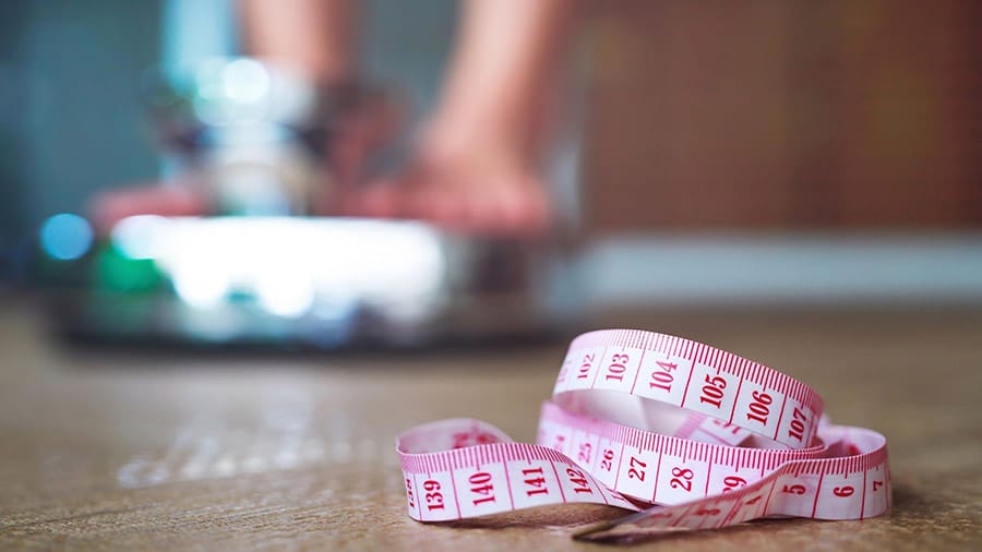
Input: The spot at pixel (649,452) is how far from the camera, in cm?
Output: Its depth is about 28.8cm.
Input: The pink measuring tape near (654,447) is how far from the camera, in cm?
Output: Its depth is about 28.8cm.
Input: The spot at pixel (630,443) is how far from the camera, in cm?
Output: Its depth is about 29.0cm.
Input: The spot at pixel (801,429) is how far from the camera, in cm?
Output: Its depth is about 29.1cm.
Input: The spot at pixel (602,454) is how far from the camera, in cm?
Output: Its depth is about 29.4cm.
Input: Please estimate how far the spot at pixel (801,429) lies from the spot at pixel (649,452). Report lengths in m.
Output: 0.031m or so.
